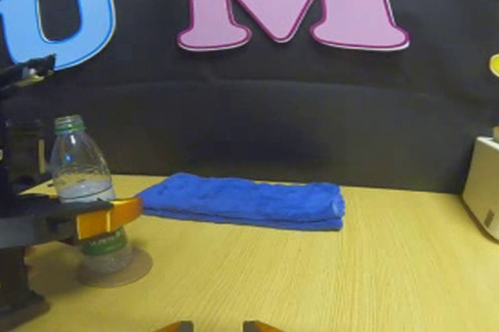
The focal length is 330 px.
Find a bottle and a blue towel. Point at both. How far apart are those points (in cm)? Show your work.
Bottle: at (79, 170), depth ≈ 30.2 cm
Blue towel: at (189, 198), depth ≈ 57.9 cm
Difference across the image ≈ 9.0 cm
Depth difference = 57.9 - 30.2 = 27.7 cm
Distance = √(difference across the image² + depth difference²) = √(9.0² + 27.7²) = 29.1 cm
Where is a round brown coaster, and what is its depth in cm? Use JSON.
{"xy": [120, 278], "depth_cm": 39.5}
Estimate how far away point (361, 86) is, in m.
0.493
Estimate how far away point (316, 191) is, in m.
0.567
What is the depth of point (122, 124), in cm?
64.4
